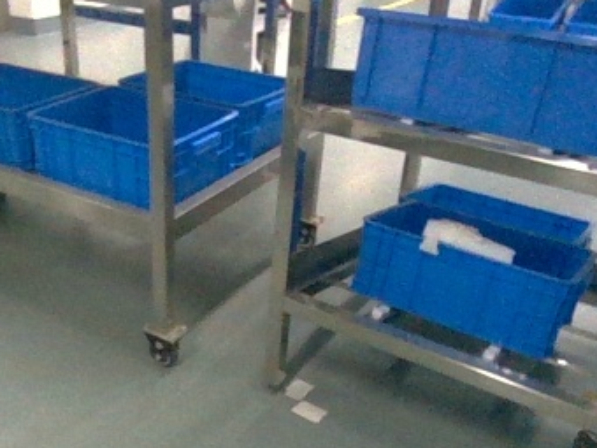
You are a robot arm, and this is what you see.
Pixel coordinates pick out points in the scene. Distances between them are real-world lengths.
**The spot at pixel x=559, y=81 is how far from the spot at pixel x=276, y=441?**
Straight-line distance, the spot at pixel x=276, y=441 to the spot at pixel x=559, y=81: 0.89 m.

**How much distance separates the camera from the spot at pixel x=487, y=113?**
From the lens, the spot at pixel x=487, y=113 is about 1.25 m away.

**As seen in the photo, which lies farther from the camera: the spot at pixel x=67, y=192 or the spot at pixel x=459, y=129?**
Of the spot at pixel x=67, y=192 and the spot at pixel x=459, y=129, the more remote from the camera is the spot at pixel x=67, y=192.

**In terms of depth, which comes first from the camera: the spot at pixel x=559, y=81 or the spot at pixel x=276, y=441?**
In the comparison between the spot at pixel x=559, y=81 and the spot at pixel x=276, y=441, the closer to the camera is the spot at pixel x=559, y=81.

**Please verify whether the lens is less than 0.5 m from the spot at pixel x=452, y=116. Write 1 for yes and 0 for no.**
0

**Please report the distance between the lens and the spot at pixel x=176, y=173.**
Seen from the camera, the spot at pixel x=176, y=173 lies at a depth of 1.57 m.

